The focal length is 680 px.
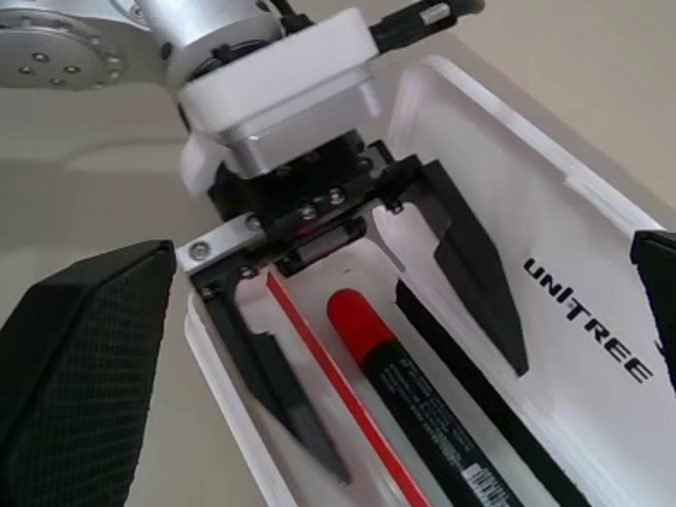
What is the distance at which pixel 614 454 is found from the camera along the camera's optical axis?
0.841ft

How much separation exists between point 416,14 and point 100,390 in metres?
0.175

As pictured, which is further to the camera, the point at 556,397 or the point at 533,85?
the point at 533,85

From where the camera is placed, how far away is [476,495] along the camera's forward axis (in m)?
0.243

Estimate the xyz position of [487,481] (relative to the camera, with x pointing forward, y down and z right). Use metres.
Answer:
(0.246, 0.081, 0.053)

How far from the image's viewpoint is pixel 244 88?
0.592ft

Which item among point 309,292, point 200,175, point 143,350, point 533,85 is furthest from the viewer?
point 533,85

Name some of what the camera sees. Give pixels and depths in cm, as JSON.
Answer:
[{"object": "red marker", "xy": [442, 442], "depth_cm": 25.6}, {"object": "thin black strip", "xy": [504, 428], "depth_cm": 27.5}]

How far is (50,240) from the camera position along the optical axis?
33.3 cm

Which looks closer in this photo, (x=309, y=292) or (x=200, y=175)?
(x=200, y=175)

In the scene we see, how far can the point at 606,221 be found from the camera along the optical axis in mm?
227

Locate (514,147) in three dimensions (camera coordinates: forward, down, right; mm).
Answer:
(254, -40, 67)

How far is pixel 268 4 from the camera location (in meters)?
0.239

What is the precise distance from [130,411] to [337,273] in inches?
9.57

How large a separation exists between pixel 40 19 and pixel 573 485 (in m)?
0.258

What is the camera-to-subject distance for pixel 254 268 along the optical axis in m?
0.249

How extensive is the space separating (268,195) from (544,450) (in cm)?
14.6

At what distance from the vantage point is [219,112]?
0.180 m
